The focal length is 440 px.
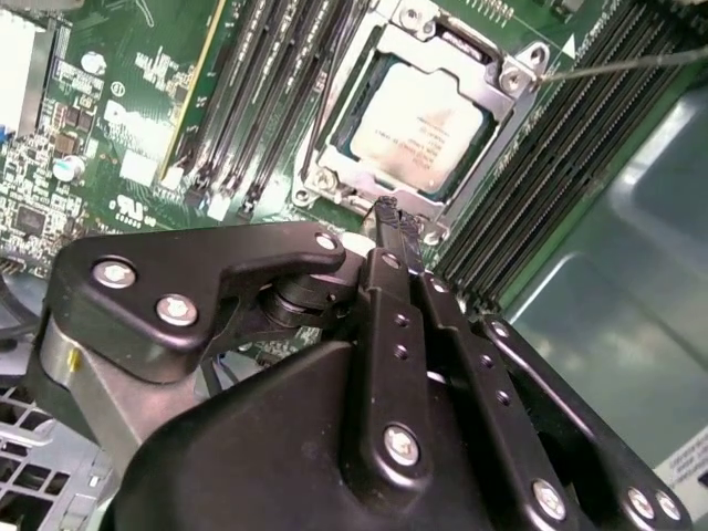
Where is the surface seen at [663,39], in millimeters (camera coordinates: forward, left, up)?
(164, -118, 85)

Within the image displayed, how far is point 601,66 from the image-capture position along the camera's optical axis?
15.4 cm

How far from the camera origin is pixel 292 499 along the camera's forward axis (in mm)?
55

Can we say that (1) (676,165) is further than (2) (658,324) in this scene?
Yes

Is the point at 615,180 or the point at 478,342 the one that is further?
the point at 615,180

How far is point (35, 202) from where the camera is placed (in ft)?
0.623

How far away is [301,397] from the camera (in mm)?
71

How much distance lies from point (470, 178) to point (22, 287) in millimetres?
227

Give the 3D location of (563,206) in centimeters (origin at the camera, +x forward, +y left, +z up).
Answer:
(19.6, -9.5, 2.6)

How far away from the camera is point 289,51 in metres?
0.163

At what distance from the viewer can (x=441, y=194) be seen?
190 mm

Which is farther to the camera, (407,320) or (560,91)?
(560,91)

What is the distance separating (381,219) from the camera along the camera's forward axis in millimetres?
148

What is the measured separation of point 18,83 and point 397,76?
5.52 inches

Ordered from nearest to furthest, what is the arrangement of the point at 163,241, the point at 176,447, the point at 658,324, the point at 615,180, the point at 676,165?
1. the point at 176,447
2. the point at 163,241
3. the point at 658,324
4. the point at 676,165
5. the point at 615,180

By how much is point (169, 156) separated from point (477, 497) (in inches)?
5.46

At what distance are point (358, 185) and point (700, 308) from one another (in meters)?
0.127

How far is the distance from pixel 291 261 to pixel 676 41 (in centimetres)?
17.4

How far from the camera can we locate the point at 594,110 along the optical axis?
176 mm

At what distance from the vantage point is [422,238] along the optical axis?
200 millimetres

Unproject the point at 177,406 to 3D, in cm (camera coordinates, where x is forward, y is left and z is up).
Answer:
(6.8, 2.7, -2.2)

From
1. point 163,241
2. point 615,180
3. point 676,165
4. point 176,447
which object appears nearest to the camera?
point 176,447

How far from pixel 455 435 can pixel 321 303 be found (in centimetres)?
4.6
